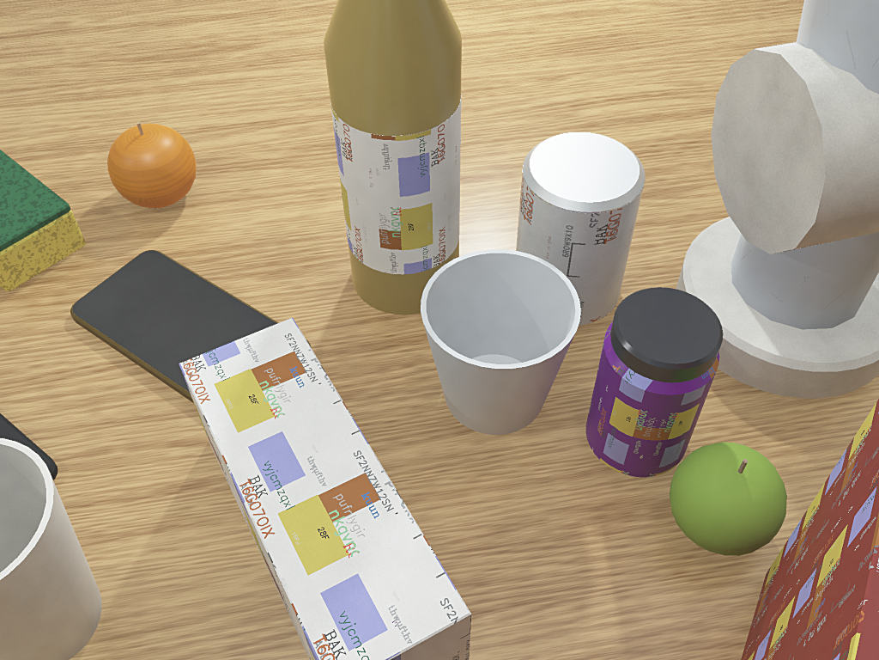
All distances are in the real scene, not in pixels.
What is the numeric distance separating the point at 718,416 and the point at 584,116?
312 millimetres

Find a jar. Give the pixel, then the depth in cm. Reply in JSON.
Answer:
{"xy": [652, 380], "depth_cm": 44.3}

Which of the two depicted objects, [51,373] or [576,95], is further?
[576,95]

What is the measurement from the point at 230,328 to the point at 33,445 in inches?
5.44

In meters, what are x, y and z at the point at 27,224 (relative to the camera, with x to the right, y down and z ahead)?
(-0.284, -0.072, 0.598)

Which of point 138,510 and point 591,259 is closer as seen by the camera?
point 138,510

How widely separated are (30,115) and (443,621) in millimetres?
597

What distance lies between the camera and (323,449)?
0.435 m

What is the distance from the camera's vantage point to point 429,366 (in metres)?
0.566

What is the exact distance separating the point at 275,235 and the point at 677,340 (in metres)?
0.329

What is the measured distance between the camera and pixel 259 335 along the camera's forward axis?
1.584 ft

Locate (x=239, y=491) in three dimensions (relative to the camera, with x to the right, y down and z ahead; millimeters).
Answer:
(-97, 78, 420)

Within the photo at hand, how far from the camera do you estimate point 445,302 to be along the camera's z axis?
51.9 cm

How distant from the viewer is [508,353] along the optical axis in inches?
22.21

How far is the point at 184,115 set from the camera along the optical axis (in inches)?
29.29

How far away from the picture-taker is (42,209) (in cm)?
60.8

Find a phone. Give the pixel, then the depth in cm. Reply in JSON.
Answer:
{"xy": [165, 315], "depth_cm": 58.6}

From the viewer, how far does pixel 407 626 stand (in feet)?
1.234

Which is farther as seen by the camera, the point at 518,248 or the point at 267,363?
the point at 518,248
